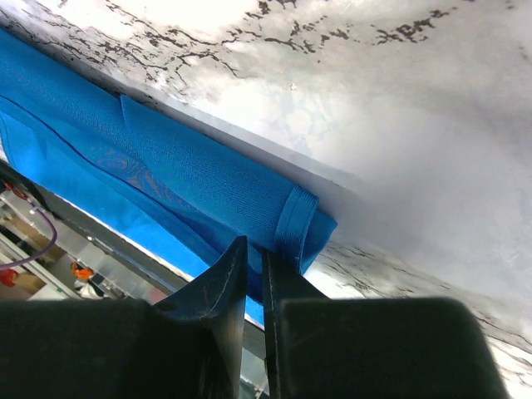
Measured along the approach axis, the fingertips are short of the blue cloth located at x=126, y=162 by 3.4 cm.
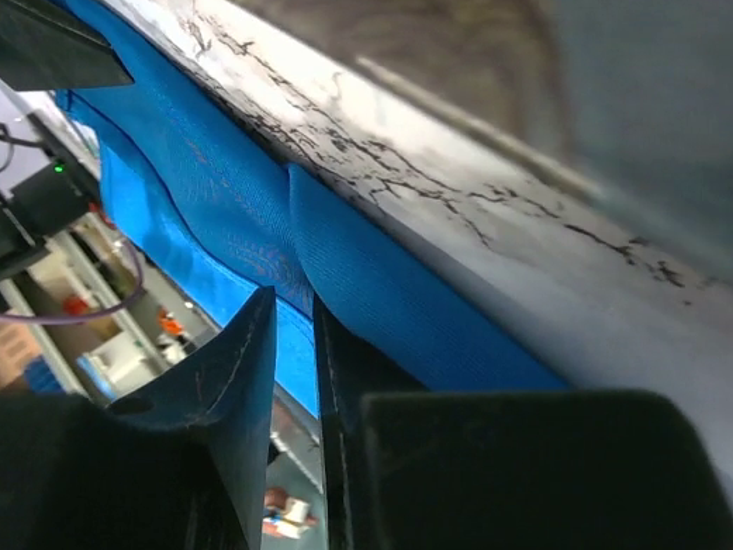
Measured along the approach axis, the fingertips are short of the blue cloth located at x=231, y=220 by 2.0 cm.
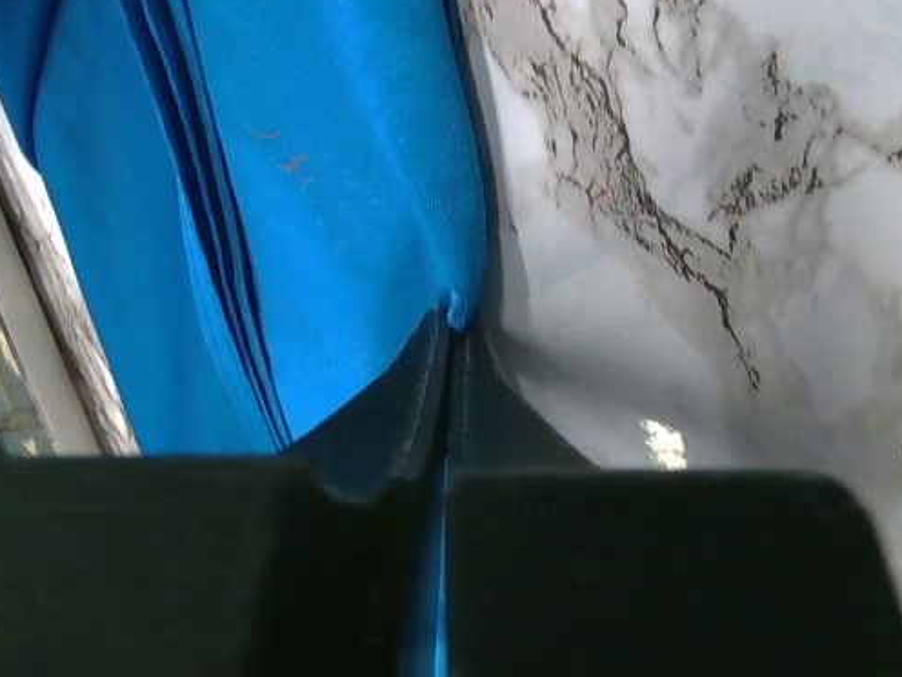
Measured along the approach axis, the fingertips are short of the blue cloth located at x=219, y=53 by 5.5 cm.
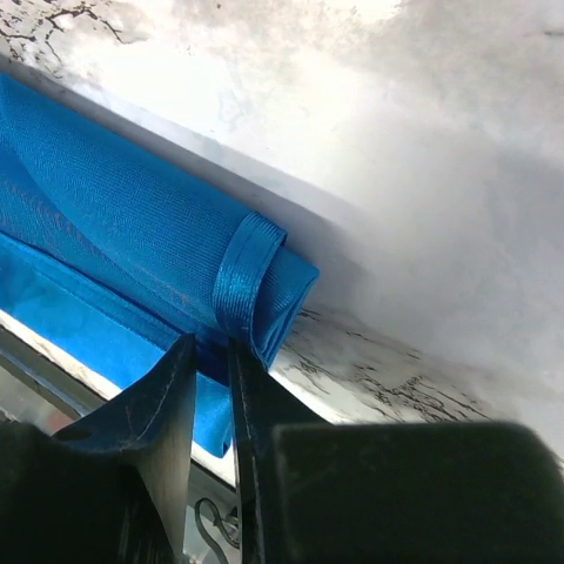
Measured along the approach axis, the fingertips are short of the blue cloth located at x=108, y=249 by 0.8 cm.
